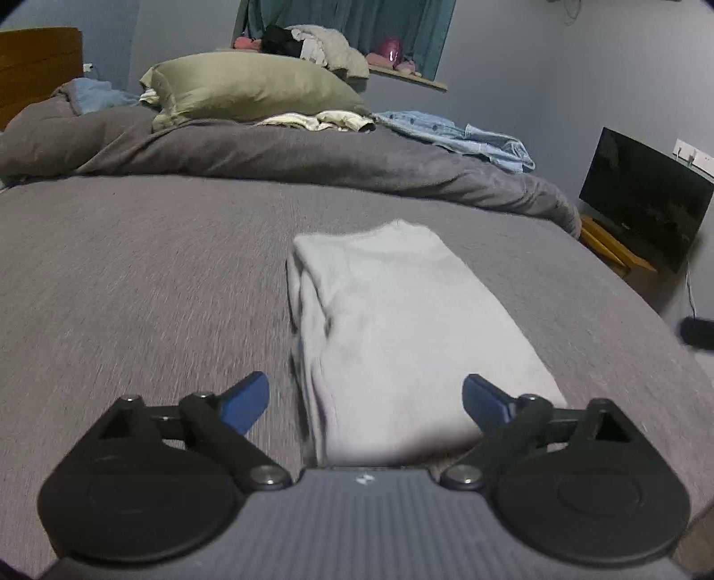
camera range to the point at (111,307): 32.3 cm
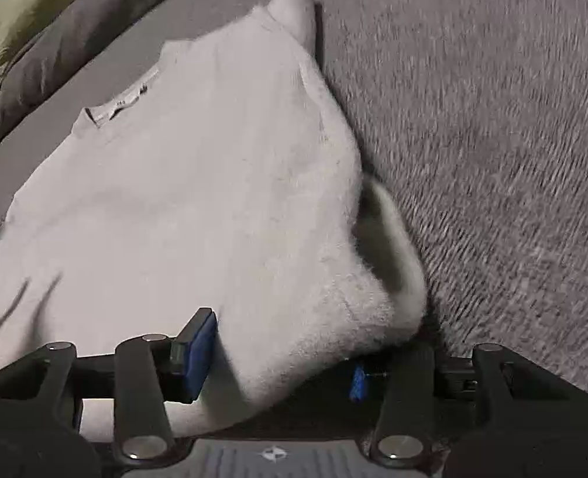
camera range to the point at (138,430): 6.2 cm
